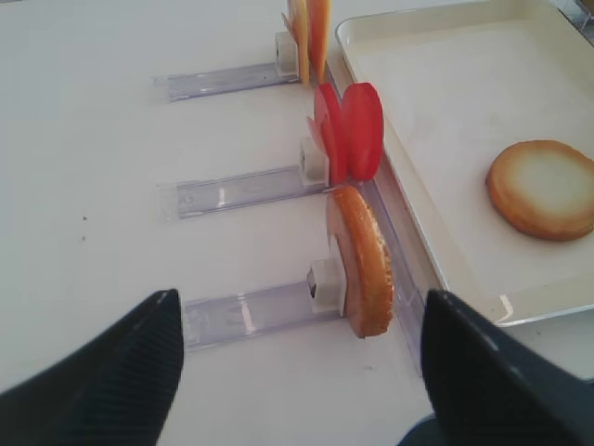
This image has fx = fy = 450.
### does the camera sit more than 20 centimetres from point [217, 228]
yes

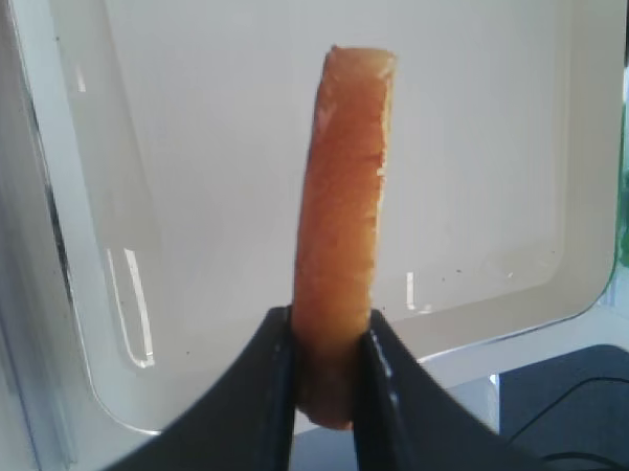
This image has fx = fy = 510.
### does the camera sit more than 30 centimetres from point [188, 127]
no

